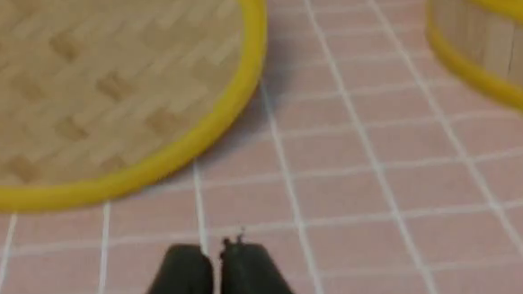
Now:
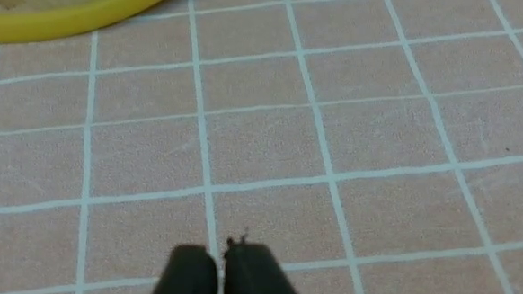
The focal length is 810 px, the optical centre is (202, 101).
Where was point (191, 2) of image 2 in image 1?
[197, 174]
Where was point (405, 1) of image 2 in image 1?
[396, 175]
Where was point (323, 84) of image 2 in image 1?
[323, 255]
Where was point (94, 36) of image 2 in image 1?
[107, 207]
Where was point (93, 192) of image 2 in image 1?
out of view
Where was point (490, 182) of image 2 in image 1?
out of view
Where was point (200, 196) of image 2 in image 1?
out of view
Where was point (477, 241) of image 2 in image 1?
out of view
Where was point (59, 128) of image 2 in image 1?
out of view
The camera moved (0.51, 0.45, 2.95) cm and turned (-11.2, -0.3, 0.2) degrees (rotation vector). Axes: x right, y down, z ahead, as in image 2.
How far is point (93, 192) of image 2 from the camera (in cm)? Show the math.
Match in image 1: out of view, so can't triangulate
Estimated depth ≈ 31.6 cm
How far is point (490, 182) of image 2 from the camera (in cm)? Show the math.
Match in image 1: out of view, so can't triangulate
Estimated depth ≈ 30.7 cm
